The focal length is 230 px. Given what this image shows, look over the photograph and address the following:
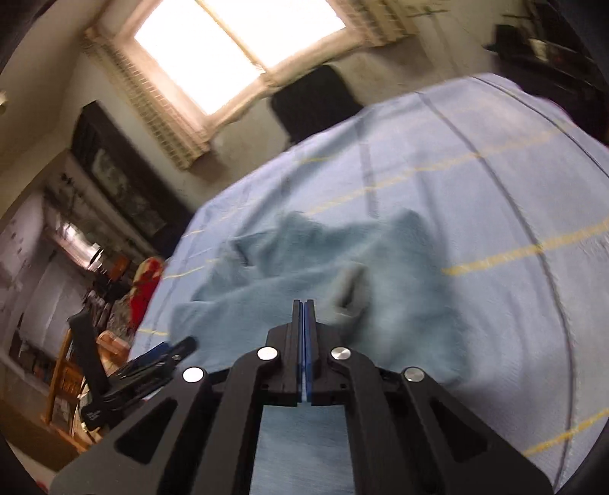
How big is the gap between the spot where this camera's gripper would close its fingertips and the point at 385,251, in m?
0.086

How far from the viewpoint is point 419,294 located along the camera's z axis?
0.141m

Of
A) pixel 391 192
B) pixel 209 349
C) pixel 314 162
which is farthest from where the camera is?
pixel 314 162

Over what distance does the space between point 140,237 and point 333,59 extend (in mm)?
2030

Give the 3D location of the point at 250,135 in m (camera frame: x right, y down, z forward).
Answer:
(-0.303, -0.680, 1.256)

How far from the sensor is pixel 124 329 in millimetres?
1708

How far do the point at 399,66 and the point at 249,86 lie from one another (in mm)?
814

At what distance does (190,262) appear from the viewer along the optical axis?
1.702ft

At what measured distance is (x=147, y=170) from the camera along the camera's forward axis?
140.1 centimetres

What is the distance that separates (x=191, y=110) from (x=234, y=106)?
1.052 ft

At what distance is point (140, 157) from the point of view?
1350mm

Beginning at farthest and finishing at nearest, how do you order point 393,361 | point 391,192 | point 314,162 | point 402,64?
point 402,64
point 314,162
point 391,192
point 393,361

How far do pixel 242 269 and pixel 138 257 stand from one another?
7.823ft

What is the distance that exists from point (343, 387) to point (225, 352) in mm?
191

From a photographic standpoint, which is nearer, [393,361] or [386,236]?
[393,361]

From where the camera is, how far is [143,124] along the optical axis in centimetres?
104.5

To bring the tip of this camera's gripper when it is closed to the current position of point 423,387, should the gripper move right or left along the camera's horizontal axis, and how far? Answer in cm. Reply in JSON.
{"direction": "right", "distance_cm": 3.7}

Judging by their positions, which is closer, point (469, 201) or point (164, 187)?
point (469, 201)

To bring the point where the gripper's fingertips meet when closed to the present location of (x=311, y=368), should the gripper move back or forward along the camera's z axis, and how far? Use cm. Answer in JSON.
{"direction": "back", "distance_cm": 5.6}

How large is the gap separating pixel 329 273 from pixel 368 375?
0.427 feet

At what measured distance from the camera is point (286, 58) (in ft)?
3.018

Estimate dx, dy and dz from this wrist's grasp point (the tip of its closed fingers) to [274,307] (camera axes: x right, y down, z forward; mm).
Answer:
(-26, 16, 80)

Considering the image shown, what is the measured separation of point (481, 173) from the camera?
0.198 m

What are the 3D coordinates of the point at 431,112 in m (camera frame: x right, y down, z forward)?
(0.240, -0.253, 0.330)

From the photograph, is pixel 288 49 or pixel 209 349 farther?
pixel 288 49

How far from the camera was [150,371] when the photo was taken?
166 mm

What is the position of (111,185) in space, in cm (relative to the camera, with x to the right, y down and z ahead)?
(-151.8, -51.6, 136.2)
